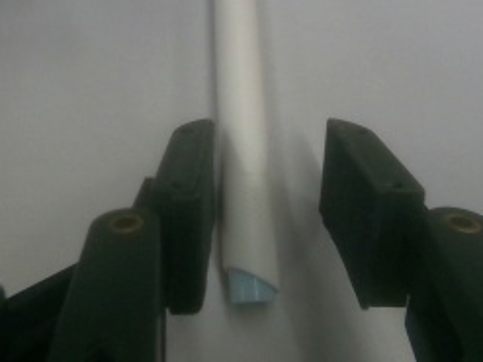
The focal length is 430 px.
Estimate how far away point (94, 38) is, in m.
0.129
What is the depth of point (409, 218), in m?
0.068
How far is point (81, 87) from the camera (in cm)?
12.2
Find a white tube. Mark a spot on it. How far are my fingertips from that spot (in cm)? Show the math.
Where the fingertips would meet: pixel (265, 160), depth ≈ 11.2 cm
White tube: pixel (249, 239), depth ≈ 10.4 cm
Ahead = object depth - fingertip depth = 10.4 - 11.2 = -0.8 cm
Right of the fingertips ≈ -0.5 cm
Down from the fingertips ≈ 1.9 cm
Total distance = sqrt(ahead^2 + right^2 + down^2) = sqrt((-0.8)^2 + (-0.5)^2 + 1.9^2) = 2.1 cm
